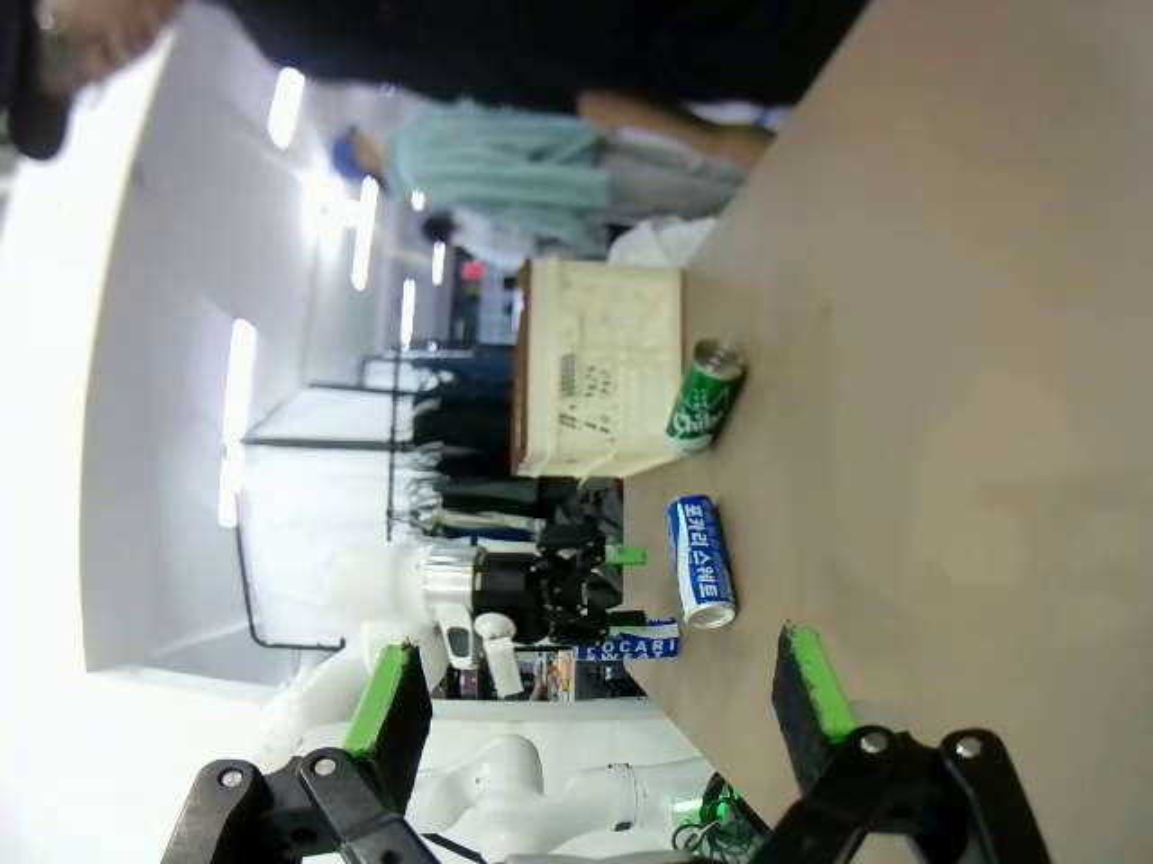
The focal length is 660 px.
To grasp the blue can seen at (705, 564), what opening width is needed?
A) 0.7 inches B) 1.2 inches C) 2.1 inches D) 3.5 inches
C)

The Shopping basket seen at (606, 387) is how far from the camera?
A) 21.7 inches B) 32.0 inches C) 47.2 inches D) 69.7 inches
B)

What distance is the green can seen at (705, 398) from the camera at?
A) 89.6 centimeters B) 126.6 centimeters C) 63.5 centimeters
C)

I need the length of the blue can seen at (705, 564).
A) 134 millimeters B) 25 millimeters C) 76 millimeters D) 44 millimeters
A)

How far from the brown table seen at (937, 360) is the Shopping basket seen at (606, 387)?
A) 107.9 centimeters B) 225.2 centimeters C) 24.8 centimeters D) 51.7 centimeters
D)

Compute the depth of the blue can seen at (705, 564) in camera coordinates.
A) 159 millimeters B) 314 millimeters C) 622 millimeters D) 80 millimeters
C)

